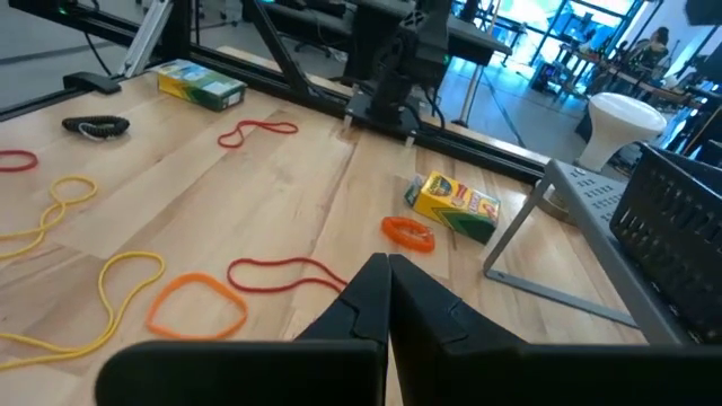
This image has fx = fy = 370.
The actual length of the yellow-green crayon box at (455, 204) is close to 11.4 centimeters.
From the look of it, the yellow-green crayon box at (455, 204) is 43.0 centimeters from the camera.
